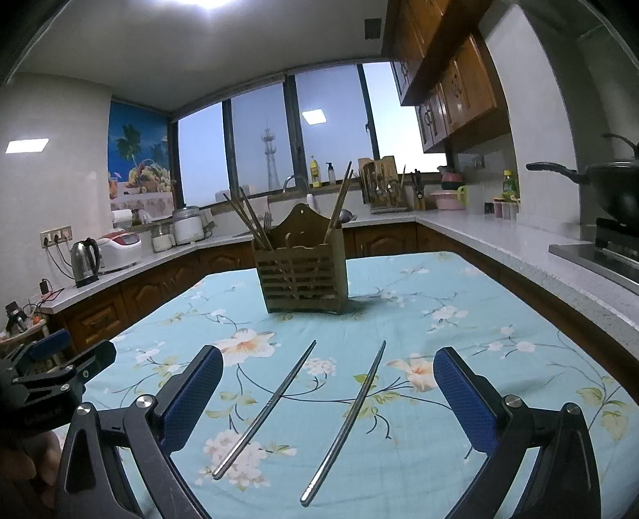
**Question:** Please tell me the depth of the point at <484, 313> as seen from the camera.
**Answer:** From where the picture was taken, the point at <484, 313> is about 0.313 meters away.

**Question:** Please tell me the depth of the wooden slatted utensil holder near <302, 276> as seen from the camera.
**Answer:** From where the picture was taken, the wooden slatted utensil holder near <302, 276> is about 0.418 meters away.

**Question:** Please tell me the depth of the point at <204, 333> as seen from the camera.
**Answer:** From where the picture was taken, the point at <204, 333> is about 0.395 meters away.

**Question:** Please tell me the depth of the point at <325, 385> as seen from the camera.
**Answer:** From where the picture was taken, the point at <325, 385> is about 0.241 meters away.

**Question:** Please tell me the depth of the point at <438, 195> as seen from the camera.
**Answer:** From where the picture was taken, the point at <438, 195> is about 1.600 meters away.

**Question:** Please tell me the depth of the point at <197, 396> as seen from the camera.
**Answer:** From where the picture was taken, the point at <197, 396> is about 0.075 meters away.

